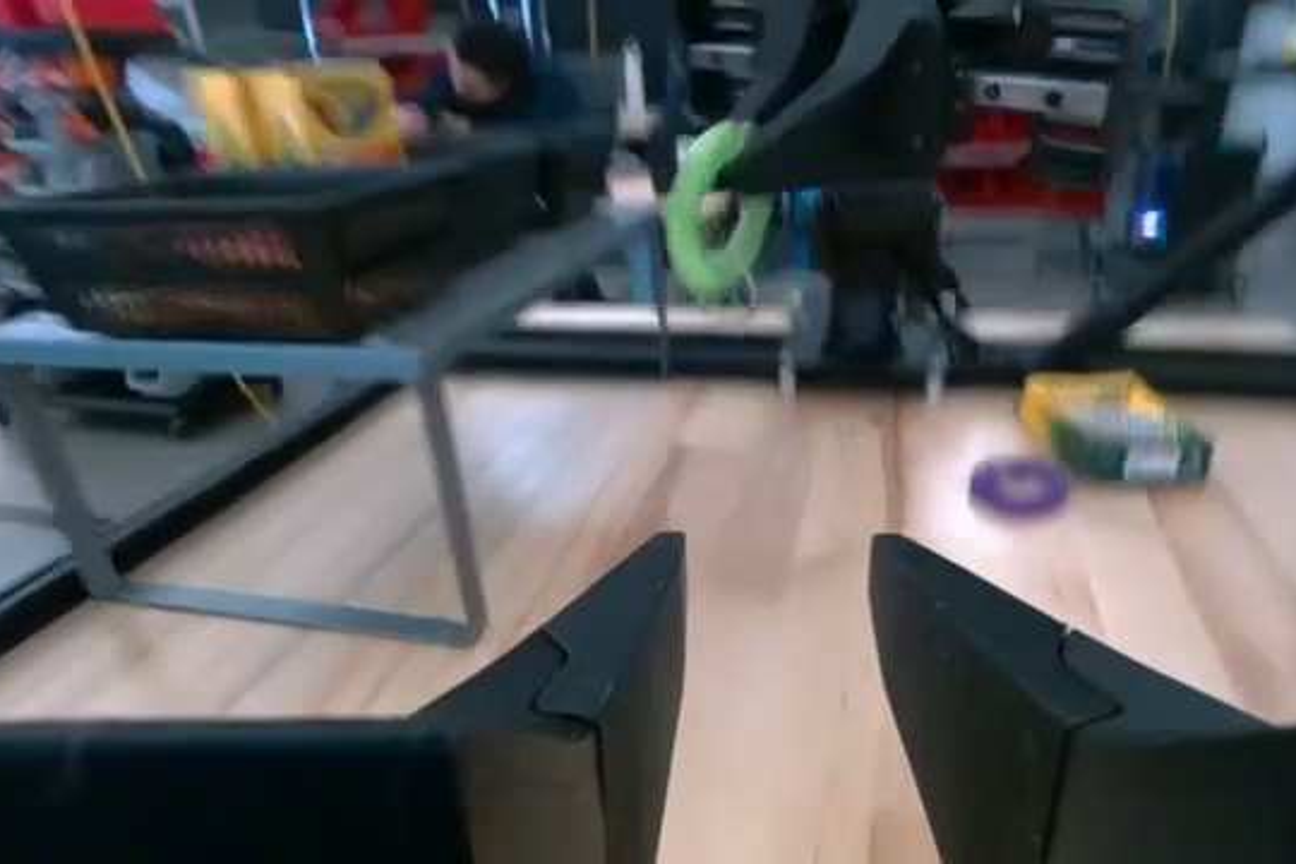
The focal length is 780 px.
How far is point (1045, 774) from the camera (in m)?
0.06
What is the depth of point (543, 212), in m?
0.47
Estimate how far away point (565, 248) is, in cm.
43.7
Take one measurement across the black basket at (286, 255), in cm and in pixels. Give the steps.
Real span ≈ 22.3 cm
Opposite edges: (38, 283), (527, 229)
Span in the image = √((527 - 38)² + (283 - 229)²) = 492 px
